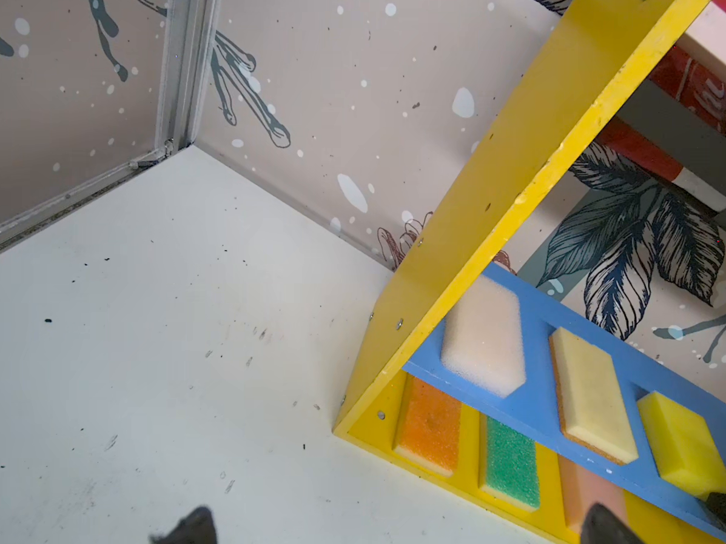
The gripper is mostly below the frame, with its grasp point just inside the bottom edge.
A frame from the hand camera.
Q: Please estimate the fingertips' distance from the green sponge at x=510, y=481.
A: 16.1 inches
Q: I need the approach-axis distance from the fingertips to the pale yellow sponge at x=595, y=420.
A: 8.6 inches
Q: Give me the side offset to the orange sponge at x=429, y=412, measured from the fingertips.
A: right by 1.6 inches
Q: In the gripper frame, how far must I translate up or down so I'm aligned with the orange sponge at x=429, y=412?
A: down by 9.2 inches
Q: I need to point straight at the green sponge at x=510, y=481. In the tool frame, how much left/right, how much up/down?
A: right by 5.1 inches and down by 11.6 inches
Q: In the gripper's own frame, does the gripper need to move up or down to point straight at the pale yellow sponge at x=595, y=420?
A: down
